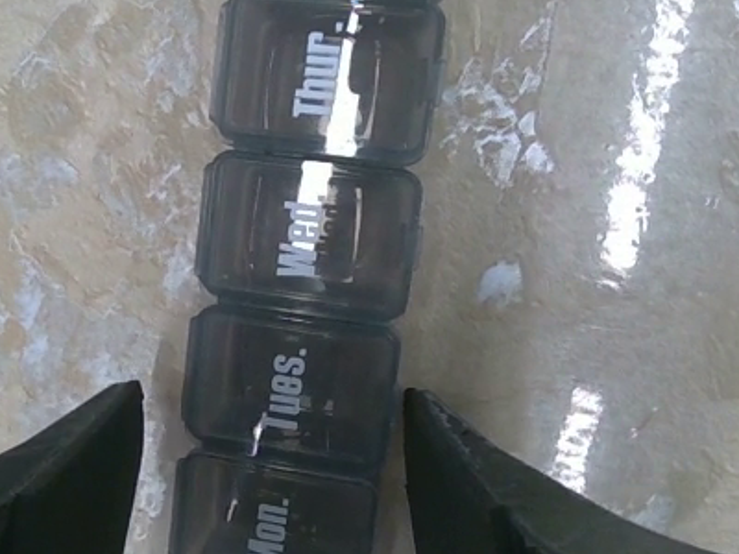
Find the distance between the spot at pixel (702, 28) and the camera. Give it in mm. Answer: 140 mm
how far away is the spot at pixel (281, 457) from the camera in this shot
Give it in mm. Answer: 131 mm
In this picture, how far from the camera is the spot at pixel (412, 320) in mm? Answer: 151 mm
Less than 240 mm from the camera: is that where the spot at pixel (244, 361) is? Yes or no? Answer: Yes
